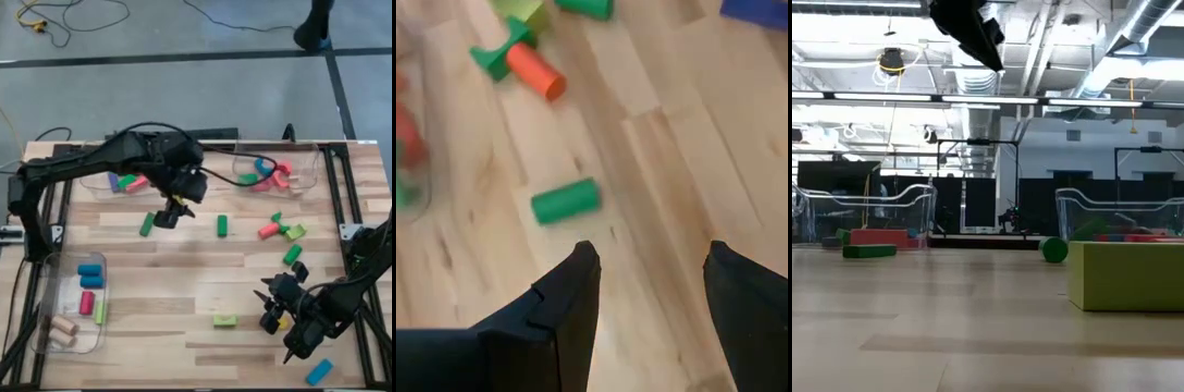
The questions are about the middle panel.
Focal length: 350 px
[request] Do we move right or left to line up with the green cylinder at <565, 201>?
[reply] left
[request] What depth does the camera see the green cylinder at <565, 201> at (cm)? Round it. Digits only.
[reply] 32
